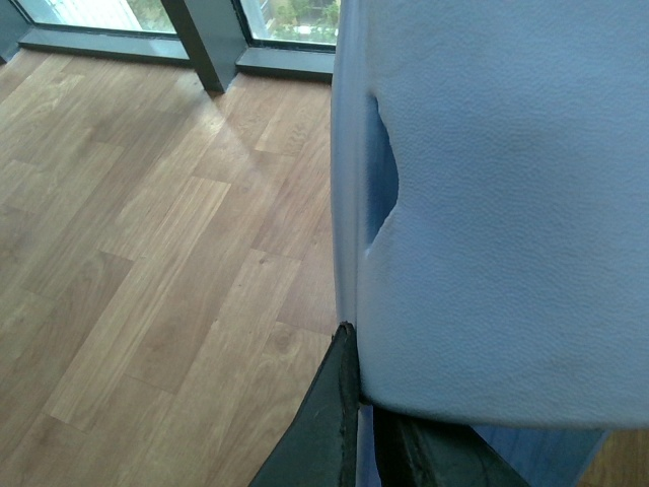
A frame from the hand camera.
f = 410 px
Work out how far the point at 319,410 is from the camera's viewpoint. Tell me briefly.
Depth: 66 millimetres.
between the point at 523,168 and the floor at 153,255 which is further from camera
Tell me briefly.
The floor at 153,255 is the farther one.
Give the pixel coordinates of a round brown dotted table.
I can't tell, because I don't see any round brown dotted table.
How far off is the point at 146,372 from whoever took this picture? Tell me briefly.
Its depth is about 688 millimetres.
